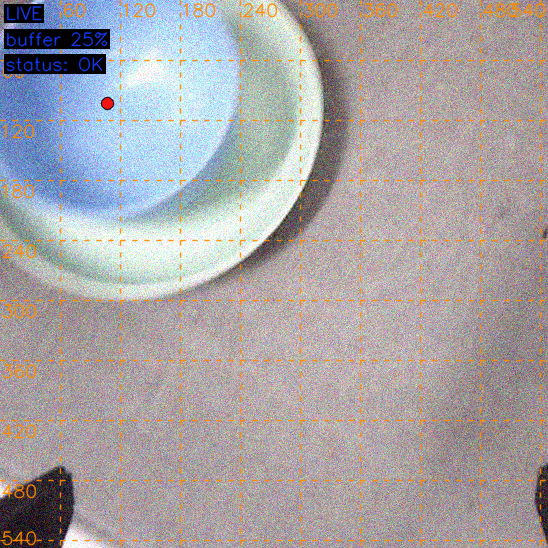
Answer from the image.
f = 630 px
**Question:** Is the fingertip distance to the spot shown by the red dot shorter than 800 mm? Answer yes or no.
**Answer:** Yes.

